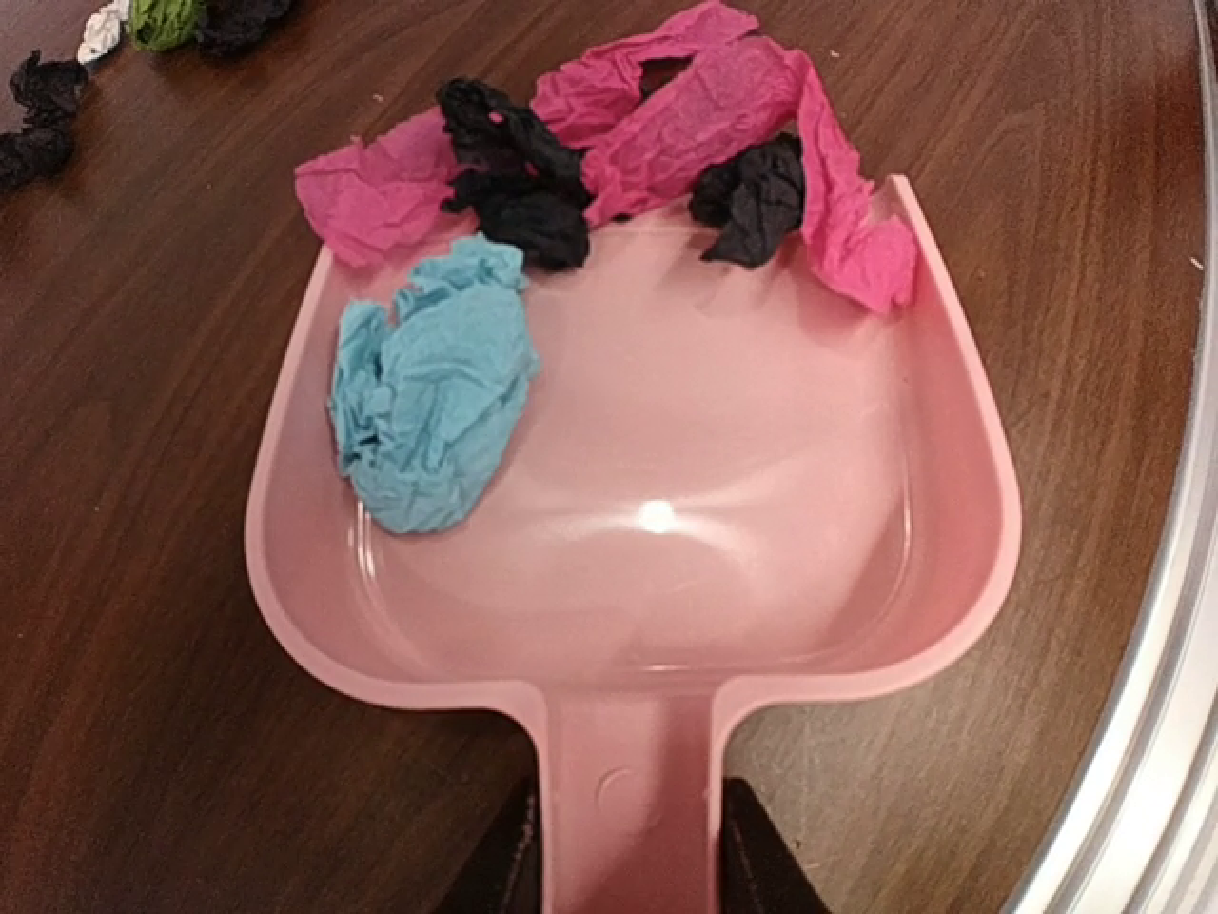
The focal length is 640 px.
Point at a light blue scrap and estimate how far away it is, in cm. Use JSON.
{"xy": [429, 381], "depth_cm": 12.1}
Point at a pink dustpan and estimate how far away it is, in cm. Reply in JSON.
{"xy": [762, 572], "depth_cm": 12.6}
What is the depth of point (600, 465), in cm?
13.1
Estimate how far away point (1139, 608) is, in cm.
13.0
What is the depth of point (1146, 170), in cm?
16.9
